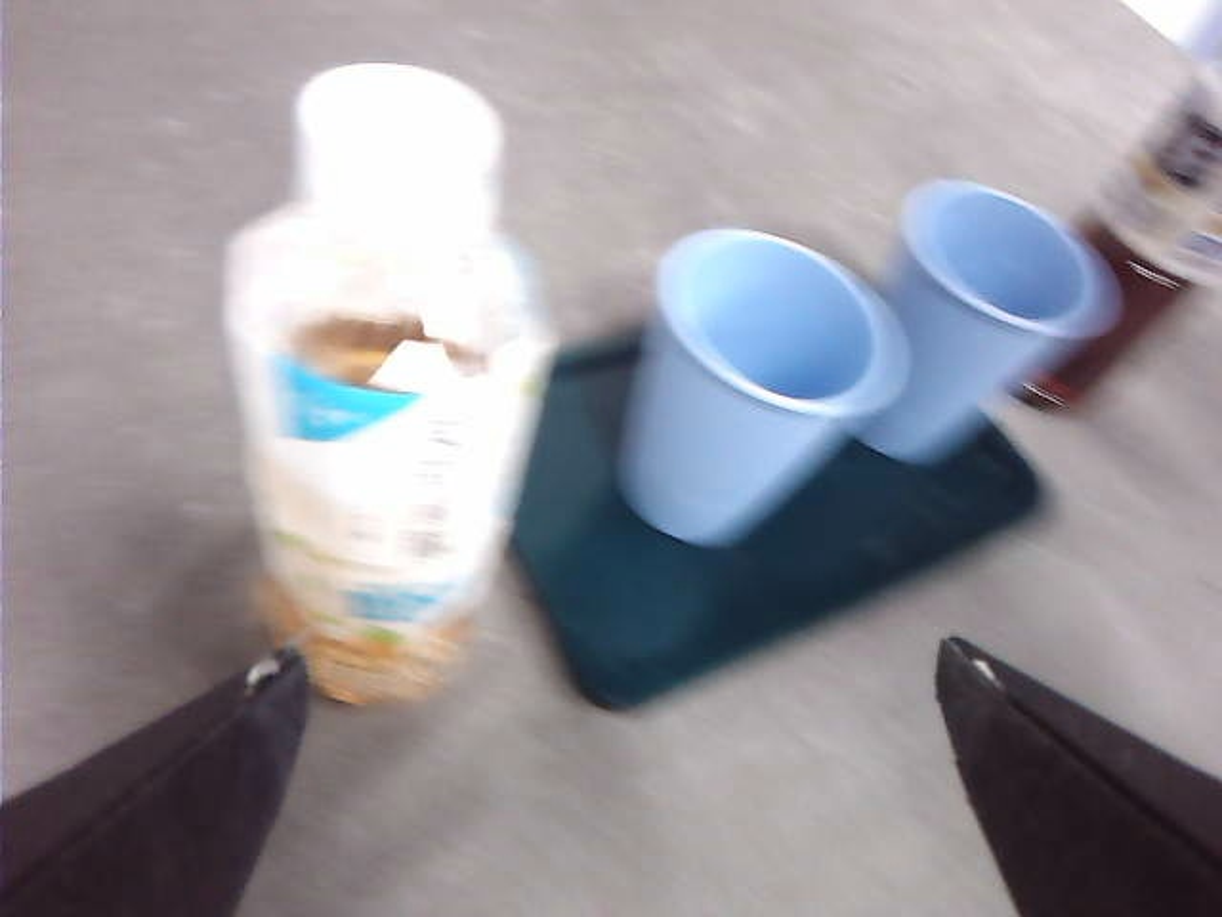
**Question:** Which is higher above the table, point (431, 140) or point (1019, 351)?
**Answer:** point (431, 140)

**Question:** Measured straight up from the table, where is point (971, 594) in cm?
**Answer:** 0 centimeters

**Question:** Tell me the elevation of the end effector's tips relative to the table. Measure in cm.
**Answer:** 19 centimeters

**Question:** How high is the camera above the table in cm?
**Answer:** 30 centimeters

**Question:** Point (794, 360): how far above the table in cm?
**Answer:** 7 centimeters

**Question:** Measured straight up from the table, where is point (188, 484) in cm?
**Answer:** 0 centimeters

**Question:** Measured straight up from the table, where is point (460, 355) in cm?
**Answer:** 17 centimeters

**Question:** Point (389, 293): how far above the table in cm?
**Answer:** 19 centimeters

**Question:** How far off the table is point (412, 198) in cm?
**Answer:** 20 centimeters

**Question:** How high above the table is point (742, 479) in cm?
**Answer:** 6 centimeters

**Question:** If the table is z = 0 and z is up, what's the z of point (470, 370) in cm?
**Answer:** 17 centimeters

